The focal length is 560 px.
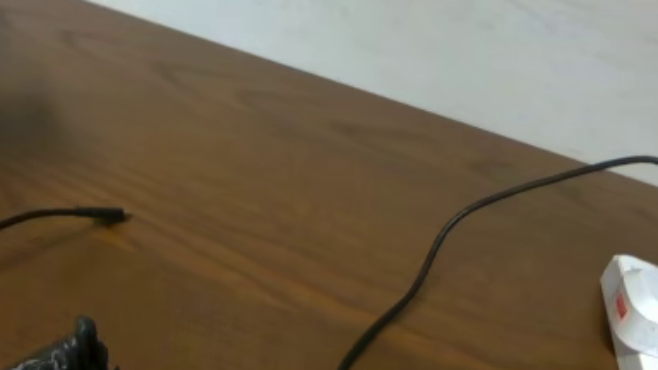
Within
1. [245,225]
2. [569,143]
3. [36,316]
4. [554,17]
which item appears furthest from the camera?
[569,143]

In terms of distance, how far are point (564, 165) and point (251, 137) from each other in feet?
1.031

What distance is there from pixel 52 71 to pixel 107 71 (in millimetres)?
46

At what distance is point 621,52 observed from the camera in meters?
0.528

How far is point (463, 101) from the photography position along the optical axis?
602mm

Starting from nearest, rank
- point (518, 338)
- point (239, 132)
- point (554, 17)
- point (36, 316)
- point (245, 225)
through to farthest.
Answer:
1. point (36, 316)
2. point (518, 338)
3. point (245, 225)
4. point (239, 132)
5. point (554, 17)

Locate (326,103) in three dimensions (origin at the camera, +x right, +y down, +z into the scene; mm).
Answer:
(-1, -83, 570)

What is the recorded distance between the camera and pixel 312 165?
0.464 m

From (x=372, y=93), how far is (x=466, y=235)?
259 mm

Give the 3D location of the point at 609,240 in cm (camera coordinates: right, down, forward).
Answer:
(23.3, 4.6, 44.4)

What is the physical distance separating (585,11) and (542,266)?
27.7 centimetres

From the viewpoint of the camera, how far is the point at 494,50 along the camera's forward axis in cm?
56.6

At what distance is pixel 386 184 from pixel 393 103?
169mm

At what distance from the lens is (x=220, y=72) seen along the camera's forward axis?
58.4 centimetres

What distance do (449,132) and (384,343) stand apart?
30.1 centimetres

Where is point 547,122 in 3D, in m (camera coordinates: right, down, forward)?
(0.238, -0.068, 0.584)

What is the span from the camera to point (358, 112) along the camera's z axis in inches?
22.18

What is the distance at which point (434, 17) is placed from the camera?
0.567 metres

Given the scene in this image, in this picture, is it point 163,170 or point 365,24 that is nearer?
point 163,170

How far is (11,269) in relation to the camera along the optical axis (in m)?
0.319

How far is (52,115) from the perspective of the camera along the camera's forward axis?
460 mm

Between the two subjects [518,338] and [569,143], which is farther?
[569,143]

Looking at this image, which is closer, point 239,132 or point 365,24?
point 239,132
